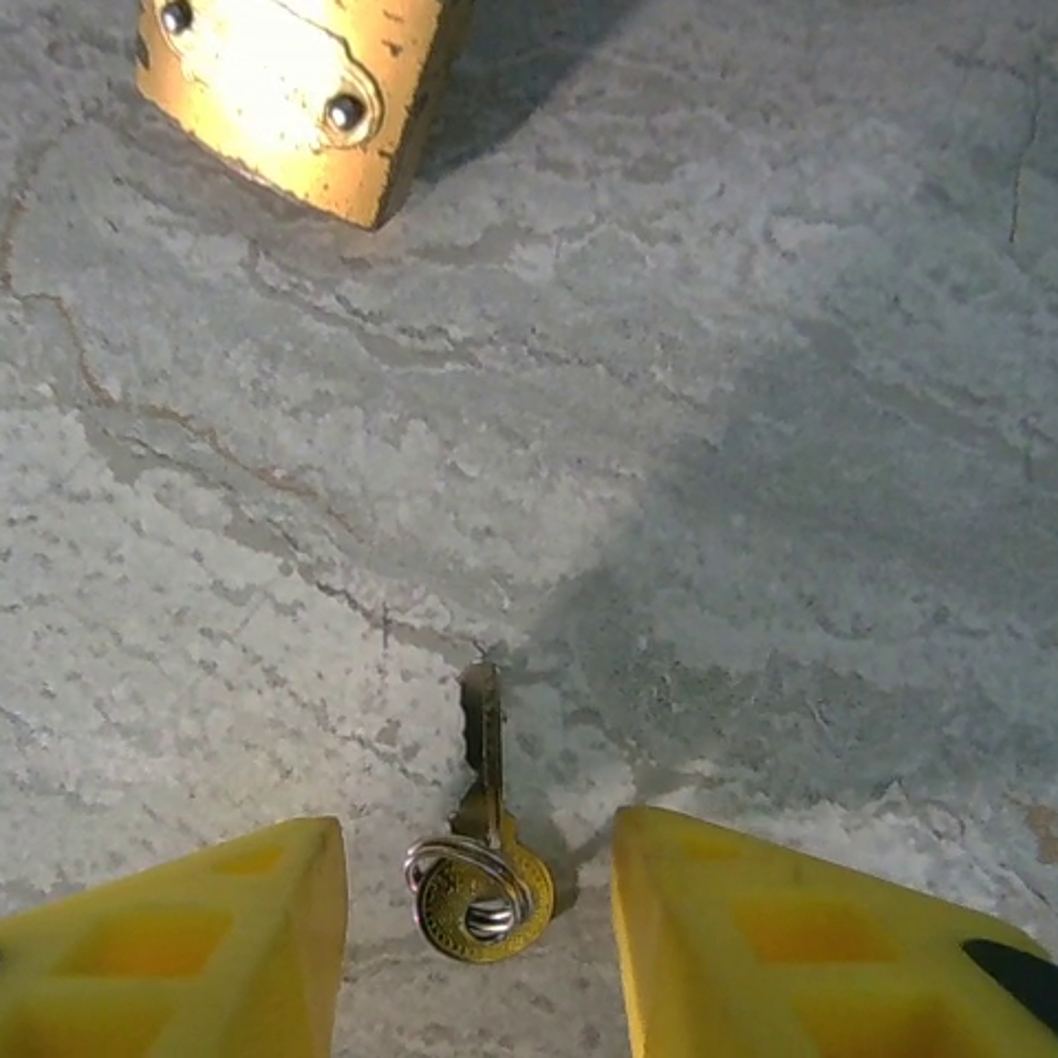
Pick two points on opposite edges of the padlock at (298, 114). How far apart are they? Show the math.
Actual size ≈ 2.7 cm
Edges: (168, 114), (433, 114)
Size in pixels = 433 - 168 = 265 px
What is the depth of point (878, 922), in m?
0.067
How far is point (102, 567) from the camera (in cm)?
9.9
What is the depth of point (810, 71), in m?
0.094
